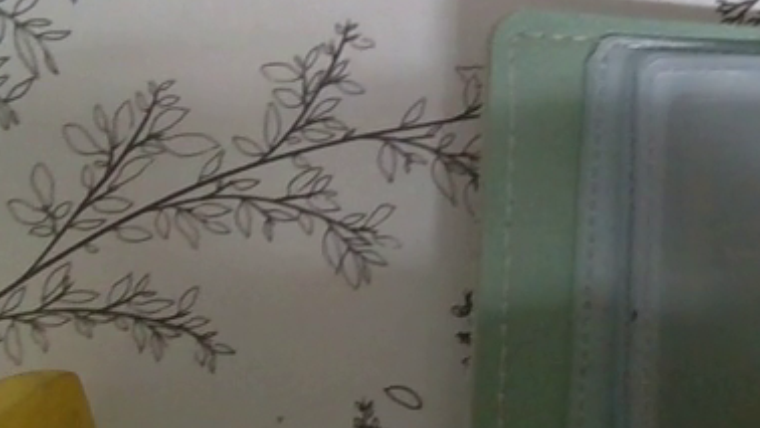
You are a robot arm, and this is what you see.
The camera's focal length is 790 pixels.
Please report the left/right offset of the sage-green soft card holder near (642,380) from the gripper. Roughly is fine. 0.02 meters to the right
